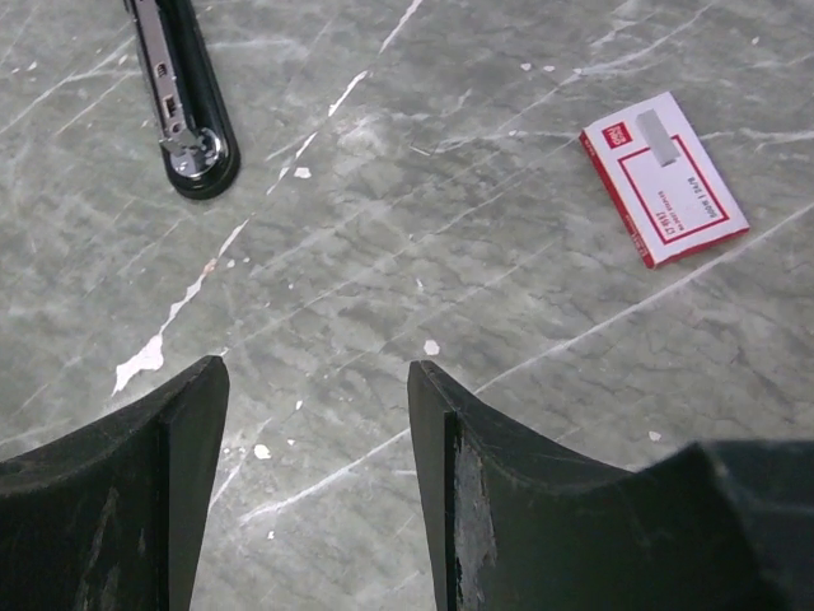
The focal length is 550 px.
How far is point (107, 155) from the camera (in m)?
0.321
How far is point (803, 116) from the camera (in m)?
0.233
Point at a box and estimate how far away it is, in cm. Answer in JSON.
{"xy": [678, 209], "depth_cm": 22.8}
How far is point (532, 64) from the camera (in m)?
0.267
